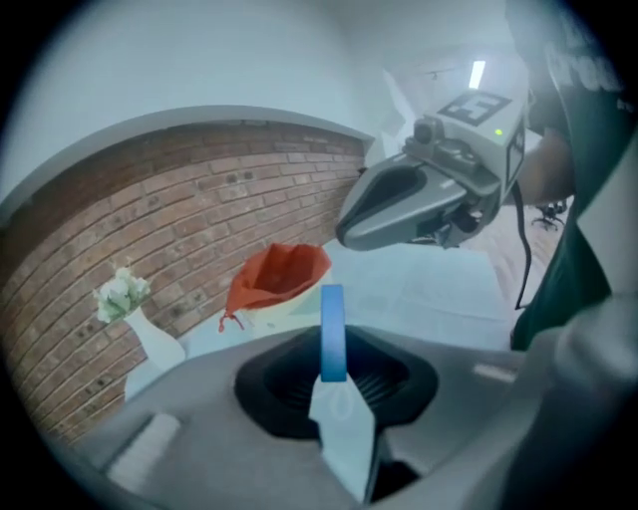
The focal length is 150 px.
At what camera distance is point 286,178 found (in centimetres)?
67.0

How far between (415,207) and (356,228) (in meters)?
0.045

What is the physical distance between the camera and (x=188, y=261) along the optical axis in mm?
414

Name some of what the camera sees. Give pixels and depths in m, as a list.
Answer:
- container (277, 281): 0.339 m
- blue block (333, 334): 0.097 m

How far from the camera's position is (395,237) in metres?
0.108

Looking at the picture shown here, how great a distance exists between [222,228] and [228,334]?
0.369 meters

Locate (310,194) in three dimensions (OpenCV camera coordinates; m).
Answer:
(-0.081, -0.319, 0.791)

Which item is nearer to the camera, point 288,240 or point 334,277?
point 334,277

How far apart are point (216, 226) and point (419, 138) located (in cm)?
61.0

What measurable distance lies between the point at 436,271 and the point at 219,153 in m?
0.877

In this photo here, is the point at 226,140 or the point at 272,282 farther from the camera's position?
the point at 226,140

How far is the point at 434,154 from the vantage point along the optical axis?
9.9 cm

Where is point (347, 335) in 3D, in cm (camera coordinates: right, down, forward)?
(1.5, 5.8, 9.7)

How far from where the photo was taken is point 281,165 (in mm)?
640

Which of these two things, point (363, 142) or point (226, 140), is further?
point (363, 142)

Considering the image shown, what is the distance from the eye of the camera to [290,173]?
68.3 centimetres

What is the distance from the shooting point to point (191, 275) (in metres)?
0.423

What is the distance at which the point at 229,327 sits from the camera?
0.412 meters
